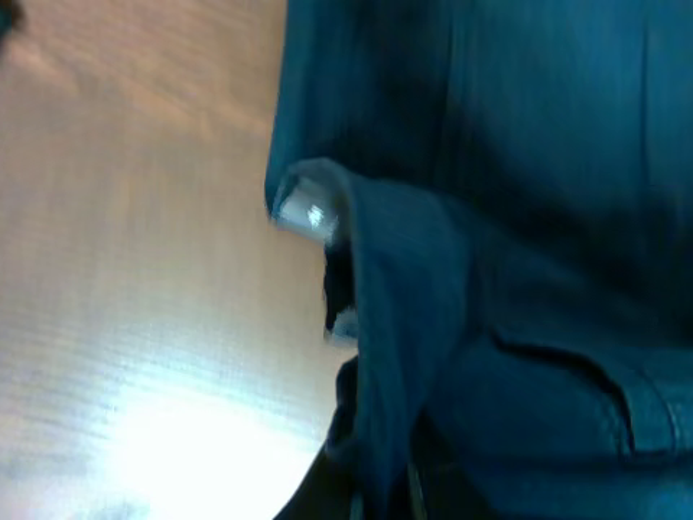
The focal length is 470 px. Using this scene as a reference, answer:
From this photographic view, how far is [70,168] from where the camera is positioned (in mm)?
251

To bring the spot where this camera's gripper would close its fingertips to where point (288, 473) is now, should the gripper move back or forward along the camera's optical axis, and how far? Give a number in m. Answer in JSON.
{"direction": "forward", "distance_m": 0.170}

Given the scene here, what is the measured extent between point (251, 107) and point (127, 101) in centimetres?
6.3

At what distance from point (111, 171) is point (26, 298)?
7.6cm

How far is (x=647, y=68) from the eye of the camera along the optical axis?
275 millimetres

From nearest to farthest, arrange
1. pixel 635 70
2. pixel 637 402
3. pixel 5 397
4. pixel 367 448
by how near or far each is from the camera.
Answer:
pixel 367 448, pixel 637 402, pixel 5 397, pixel 635 70

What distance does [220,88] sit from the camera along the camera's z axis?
263mm

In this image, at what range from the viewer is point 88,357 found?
251 millimetres

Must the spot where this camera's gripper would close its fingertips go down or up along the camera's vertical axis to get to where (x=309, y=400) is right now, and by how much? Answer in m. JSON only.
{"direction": "down", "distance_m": 0.046}

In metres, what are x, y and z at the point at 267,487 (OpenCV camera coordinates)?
(-0.043, 0.126, 0.263)

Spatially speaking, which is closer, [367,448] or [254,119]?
[367,448]

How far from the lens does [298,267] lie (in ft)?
0.878

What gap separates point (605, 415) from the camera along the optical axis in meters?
0.188

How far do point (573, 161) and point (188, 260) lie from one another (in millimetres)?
234

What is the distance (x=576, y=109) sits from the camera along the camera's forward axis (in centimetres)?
27.7

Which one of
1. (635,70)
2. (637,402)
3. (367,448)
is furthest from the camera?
(635,70)

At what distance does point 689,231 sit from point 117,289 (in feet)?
1.123

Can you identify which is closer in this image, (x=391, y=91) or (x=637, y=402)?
(x=637, y=402)

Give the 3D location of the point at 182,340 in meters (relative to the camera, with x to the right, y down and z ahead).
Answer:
(-0.087, 0.043, 0.258)

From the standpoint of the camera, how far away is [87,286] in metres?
0.251

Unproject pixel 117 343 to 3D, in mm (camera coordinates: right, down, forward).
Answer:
(-118, 43, 253)

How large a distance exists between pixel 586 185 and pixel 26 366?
327mm

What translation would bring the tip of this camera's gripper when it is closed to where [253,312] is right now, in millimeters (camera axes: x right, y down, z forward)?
(-58, -5, 169)

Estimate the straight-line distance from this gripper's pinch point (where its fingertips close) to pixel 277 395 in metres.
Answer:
0.180

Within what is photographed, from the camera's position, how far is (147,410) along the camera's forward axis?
0.254m

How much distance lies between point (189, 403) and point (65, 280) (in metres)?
0.089

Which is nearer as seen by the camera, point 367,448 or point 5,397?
point 367,448
